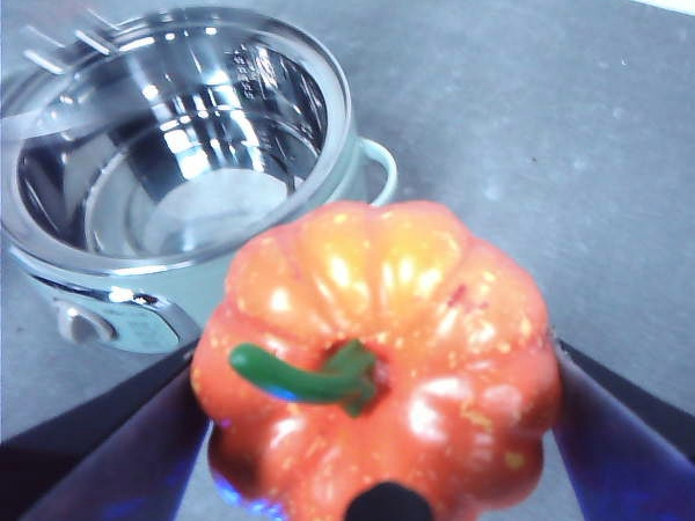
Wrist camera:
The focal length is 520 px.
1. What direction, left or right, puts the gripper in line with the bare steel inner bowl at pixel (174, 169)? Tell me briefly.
From what I can see, left.
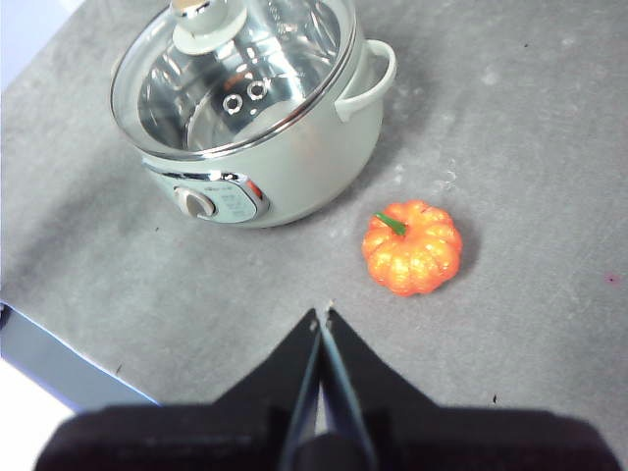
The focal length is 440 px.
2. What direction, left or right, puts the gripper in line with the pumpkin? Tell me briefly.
From what I can see, right.
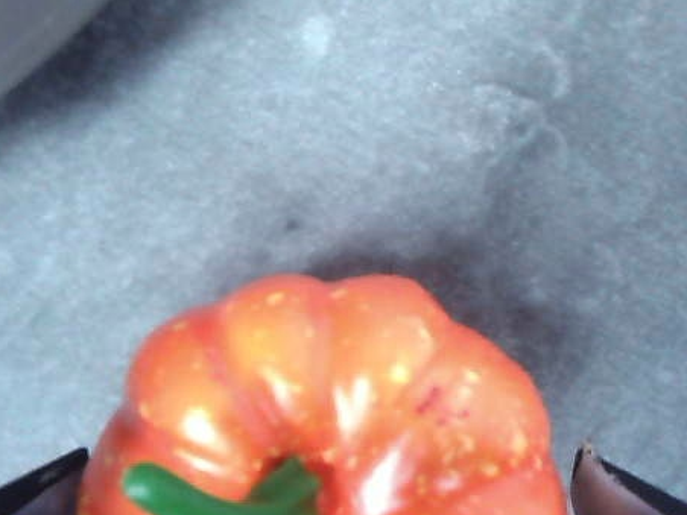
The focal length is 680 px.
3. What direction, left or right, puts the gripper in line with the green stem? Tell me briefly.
From what I can see, left.
